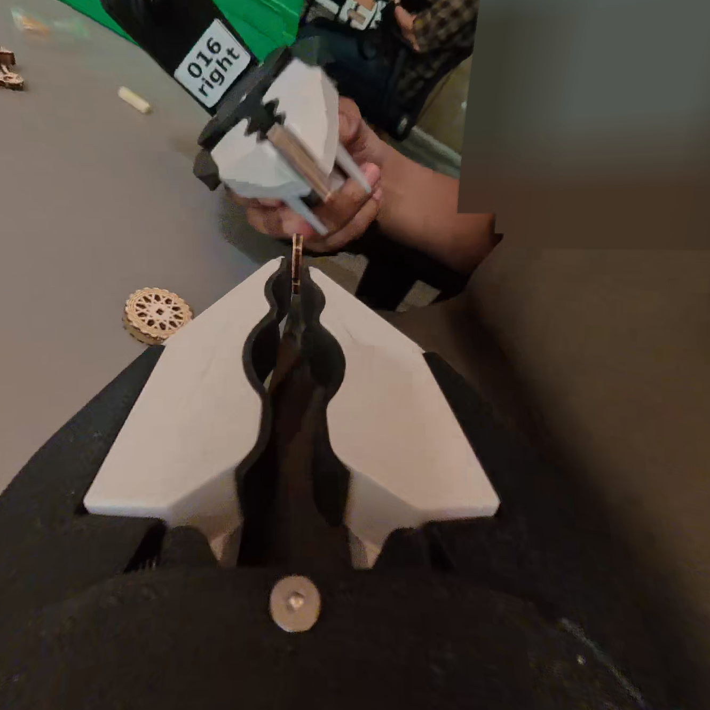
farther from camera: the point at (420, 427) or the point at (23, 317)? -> Looks like the point at (23, 317).
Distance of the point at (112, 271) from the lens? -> The depth is 218 millimetres.
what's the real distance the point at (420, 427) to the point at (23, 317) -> Straight line: 188 millimetres.
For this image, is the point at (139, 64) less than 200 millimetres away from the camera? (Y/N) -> N
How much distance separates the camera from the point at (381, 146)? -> That's 305 millimetres.
